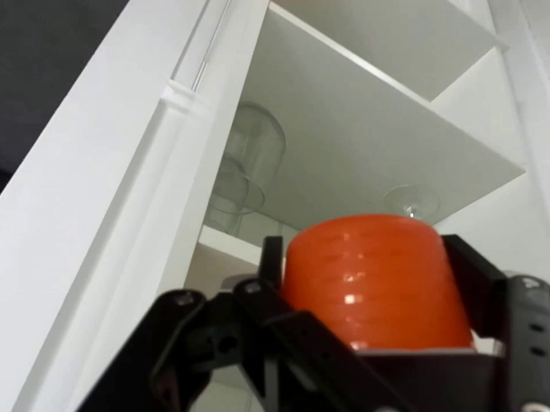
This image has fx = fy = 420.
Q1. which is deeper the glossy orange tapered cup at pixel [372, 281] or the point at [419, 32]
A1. the point at [419, 32]

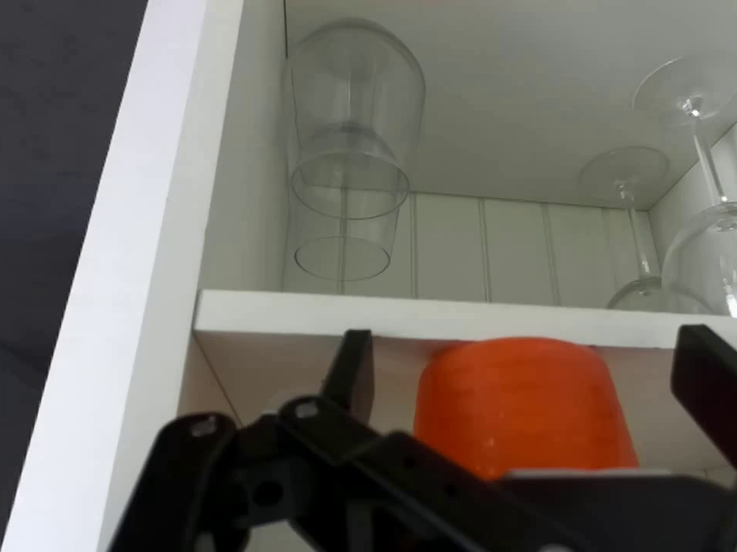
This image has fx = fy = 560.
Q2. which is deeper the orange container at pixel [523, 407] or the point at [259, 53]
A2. the point at [259, 53]

